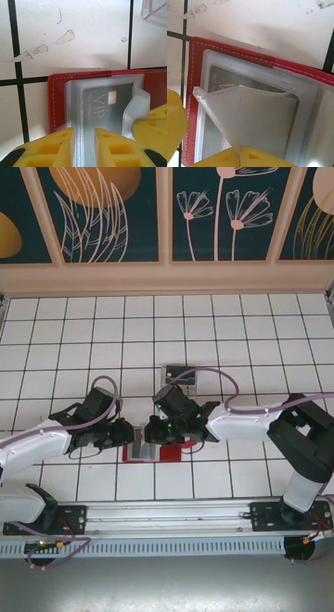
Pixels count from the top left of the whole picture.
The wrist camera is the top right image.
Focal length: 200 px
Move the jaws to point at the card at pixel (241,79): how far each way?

0.001 m right and 0.023 m up

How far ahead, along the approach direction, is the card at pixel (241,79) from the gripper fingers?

approximately 0.036 m

